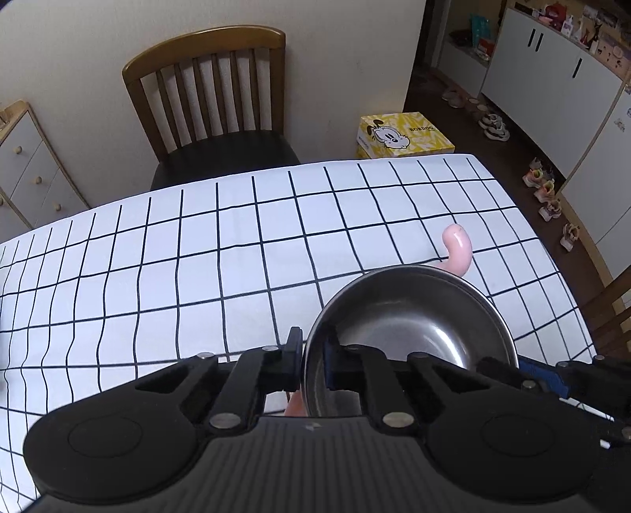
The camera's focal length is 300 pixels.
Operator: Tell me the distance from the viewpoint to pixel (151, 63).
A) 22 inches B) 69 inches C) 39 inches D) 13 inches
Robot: A
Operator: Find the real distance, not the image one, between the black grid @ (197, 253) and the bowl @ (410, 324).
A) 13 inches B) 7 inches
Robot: B
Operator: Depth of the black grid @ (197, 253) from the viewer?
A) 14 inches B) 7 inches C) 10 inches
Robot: C
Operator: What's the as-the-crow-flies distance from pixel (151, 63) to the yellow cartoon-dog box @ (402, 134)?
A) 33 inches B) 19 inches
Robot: A
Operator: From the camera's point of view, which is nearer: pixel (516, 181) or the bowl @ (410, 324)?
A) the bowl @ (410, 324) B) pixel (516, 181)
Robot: A
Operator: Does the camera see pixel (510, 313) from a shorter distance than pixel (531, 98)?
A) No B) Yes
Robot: B
